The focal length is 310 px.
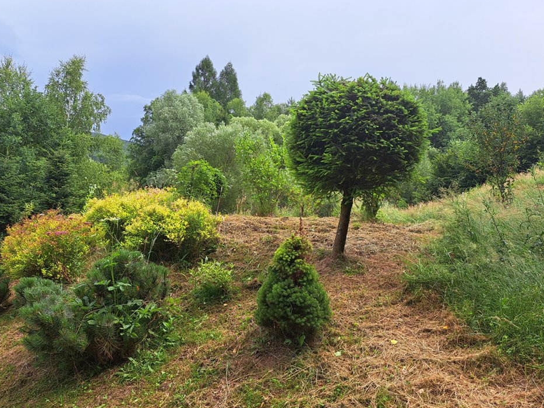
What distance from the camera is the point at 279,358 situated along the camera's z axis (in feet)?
8.03

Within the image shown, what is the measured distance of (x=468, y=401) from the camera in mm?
1886

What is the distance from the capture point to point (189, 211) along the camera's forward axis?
15.8 ft

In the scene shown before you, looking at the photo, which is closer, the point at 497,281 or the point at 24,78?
the point at 497,281

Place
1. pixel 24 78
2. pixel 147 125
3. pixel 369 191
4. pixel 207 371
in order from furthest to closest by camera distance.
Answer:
pixel 147 125, pixel 24 78, pixel 369 191, pixel 207 371

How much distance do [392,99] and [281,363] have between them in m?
3.25

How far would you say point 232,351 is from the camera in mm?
2651

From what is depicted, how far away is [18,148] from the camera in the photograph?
1461 centimetres

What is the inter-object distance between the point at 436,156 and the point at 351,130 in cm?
2291

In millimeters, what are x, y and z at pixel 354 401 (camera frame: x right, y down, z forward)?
(555, 1320, 1990)

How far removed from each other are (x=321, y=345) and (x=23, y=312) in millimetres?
2396

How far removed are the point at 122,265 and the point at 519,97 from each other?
5415cm

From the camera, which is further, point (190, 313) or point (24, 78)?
point (24, 78)

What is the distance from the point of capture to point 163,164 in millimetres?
26246

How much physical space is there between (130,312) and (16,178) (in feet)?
27.2

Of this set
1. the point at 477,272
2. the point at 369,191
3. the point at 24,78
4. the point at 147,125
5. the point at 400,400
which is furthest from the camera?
the point at 147,125

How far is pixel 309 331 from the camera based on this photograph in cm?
257

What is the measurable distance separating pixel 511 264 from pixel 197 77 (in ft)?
161

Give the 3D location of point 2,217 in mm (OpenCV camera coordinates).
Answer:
(-6614, 328, 7684)

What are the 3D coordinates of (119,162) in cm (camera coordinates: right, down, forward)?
(-1288, -345, 2623)

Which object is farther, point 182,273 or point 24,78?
point 24,78

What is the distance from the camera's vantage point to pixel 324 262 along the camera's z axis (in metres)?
4.09

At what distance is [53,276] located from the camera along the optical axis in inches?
175
